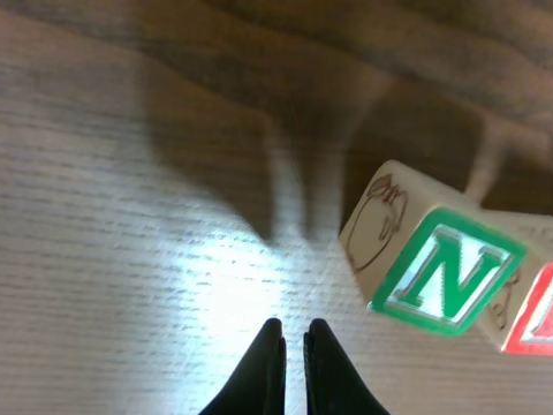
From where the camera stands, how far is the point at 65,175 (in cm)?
9.8

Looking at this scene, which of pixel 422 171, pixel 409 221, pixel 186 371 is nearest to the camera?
pixel 409 221

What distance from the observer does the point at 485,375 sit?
147 millimetres

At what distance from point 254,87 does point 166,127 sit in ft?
0.079

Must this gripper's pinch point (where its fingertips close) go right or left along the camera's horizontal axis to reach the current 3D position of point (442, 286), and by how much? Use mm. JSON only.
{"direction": "right", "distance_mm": 36}

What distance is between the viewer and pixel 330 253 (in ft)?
0.376

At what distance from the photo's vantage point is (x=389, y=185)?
9.6 centimetres

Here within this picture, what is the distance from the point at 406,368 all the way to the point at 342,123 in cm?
9.9

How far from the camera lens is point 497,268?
8.5cm

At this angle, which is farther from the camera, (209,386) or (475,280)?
(209,386)

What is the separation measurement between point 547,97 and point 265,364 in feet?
0.334

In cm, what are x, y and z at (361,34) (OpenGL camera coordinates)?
(2.0, 4.2, -8.9)

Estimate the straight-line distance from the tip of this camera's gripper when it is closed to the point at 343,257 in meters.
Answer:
0.033

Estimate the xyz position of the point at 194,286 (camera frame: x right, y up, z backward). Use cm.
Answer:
(-2.5, -2.4, -11.6)

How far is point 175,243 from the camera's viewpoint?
10.9 centimetres

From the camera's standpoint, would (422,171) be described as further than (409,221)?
Yes

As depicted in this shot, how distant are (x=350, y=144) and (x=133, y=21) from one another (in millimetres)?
60

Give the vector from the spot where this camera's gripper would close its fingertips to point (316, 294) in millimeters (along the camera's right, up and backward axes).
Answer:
(10, 6, -26)

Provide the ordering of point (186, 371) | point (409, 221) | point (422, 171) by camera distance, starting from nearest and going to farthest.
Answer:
point (409, 221) < point (422, 171) < point (186, 371)

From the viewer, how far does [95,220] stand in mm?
104

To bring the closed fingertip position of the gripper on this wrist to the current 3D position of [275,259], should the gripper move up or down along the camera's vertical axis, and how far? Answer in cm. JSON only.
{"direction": "up", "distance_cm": 1.8}

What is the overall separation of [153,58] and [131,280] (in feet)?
0.208

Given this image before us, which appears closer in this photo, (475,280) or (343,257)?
(475,280)

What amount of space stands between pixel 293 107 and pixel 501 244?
59mm

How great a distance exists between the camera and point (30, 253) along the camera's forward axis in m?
0.106

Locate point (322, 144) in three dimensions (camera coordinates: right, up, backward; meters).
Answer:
(0.012, 0.017, -0.100)

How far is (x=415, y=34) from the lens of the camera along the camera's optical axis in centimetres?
9.0
